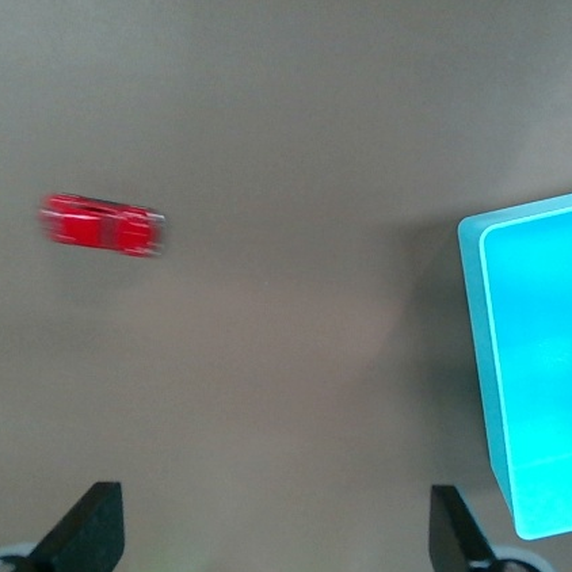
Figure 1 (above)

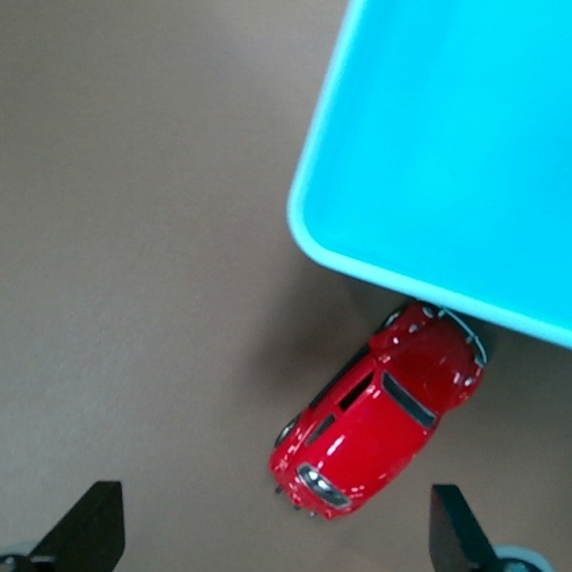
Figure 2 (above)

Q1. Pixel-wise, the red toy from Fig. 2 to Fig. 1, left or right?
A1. left

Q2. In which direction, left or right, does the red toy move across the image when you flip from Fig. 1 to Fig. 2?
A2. right

